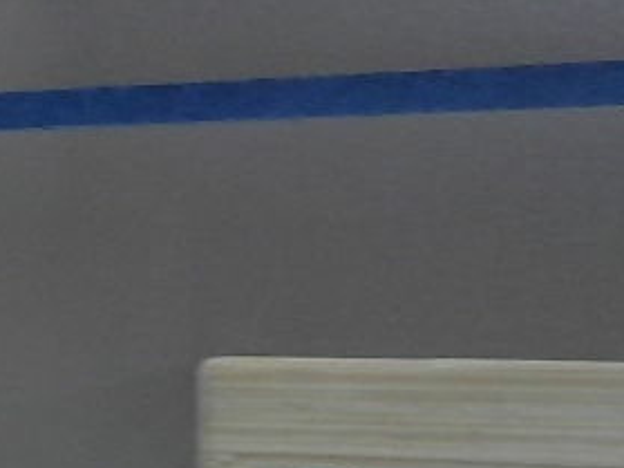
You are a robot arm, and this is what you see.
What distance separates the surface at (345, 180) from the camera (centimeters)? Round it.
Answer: 24 cm.
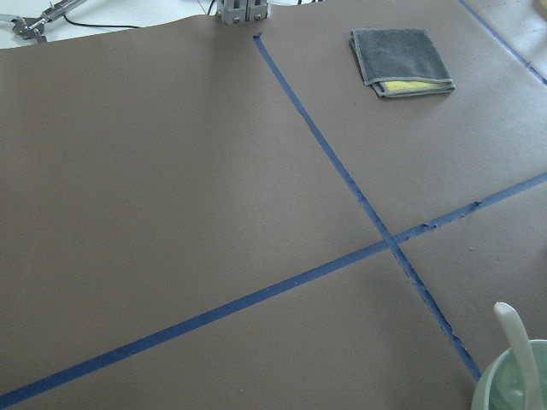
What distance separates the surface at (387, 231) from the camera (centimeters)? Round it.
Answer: 42 cm.
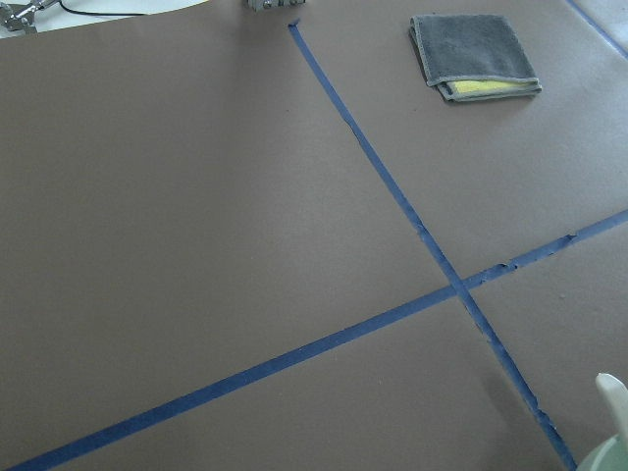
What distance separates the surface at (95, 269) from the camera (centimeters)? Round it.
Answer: 34 cm.
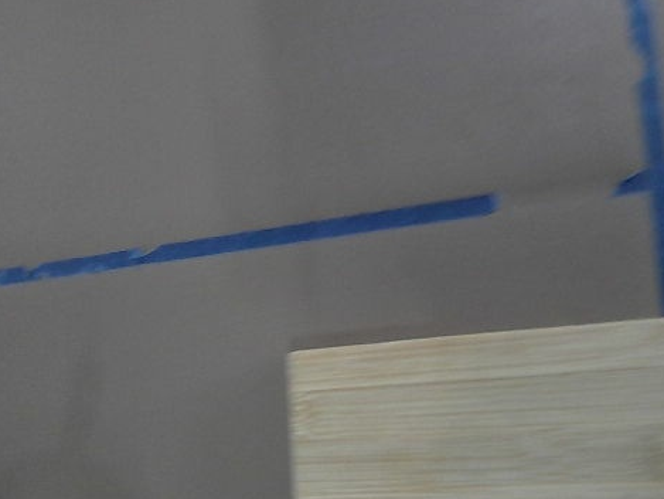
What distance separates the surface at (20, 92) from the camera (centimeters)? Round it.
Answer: 43 cm.
